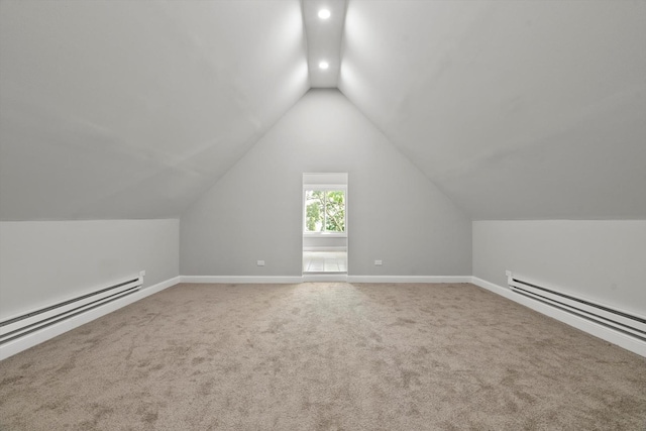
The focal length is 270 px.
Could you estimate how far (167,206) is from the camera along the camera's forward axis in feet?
14.1

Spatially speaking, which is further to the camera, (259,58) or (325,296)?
(325,296)

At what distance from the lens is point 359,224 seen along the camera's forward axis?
16.5 ft

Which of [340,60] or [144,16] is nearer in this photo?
[144,16]

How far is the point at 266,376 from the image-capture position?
204 centimetres

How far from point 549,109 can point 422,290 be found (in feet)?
10.6

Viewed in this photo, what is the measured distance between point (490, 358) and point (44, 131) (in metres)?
3.67

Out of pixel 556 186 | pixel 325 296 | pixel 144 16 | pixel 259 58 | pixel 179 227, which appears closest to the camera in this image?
pixel 144 16

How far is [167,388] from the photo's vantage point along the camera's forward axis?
1.90m

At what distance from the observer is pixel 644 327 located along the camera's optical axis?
2.39 meters

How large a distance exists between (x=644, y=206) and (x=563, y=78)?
1447mm

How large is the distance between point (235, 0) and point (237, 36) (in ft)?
1.13

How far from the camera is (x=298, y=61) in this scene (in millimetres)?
3934

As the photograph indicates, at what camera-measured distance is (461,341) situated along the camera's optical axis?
2643mm

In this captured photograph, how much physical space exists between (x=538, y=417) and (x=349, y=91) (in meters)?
4.62

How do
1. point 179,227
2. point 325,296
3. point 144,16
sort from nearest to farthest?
point 144,16 < point 325,296 < point 179,227

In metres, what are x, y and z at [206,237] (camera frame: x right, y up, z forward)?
(-2.12, -0.40, 5.01)

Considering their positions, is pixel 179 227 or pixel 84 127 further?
pixel 179 227

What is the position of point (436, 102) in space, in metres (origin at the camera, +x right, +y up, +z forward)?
(1.24, 1.23, 3.00)

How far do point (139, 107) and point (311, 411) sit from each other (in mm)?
2554

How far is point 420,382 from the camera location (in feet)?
6.47

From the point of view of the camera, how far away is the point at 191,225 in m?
5.00

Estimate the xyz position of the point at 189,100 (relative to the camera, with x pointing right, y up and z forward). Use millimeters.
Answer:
(-1302, 1120, 2676)
